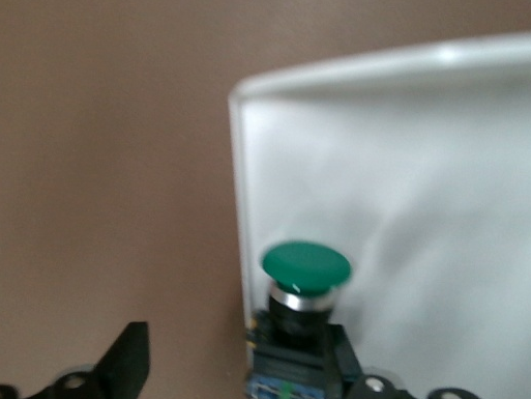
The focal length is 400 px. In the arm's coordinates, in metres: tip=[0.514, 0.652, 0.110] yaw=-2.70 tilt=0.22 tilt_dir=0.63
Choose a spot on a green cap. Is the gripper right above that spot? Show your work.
Green cap: pixel (305, 267)
Spot straight below the gripper: (246, 329)
Error right in the image ≈ 0.025 m
Error up in the image ≈ 0.028 m
Image right, in the arm's axes = (cos(yaw), sin(yaw)) = (cos(-2.70), sin(-2.70)) = (-0.904, -0.427)
Image up, in the arm's axes = (-sin(yaw), cos(yaw)) = (0.427, -0.904)
Move = error right * image right + error up * image up = 0.025 * (-0.904, -0.427) + 0.028 * (0.427, -0.904) = (-0.011, -0.036) m
Target = tip + move = (0.514, 0.652) + (-0.011, -0.036) = (0.503, 0.616) m
Distance to move = sqrt((-0.011)^2 + (-0.036)^2) = 0.038 m
Lined up (within 0.02 m)? 0.038 >= 0.02, so no
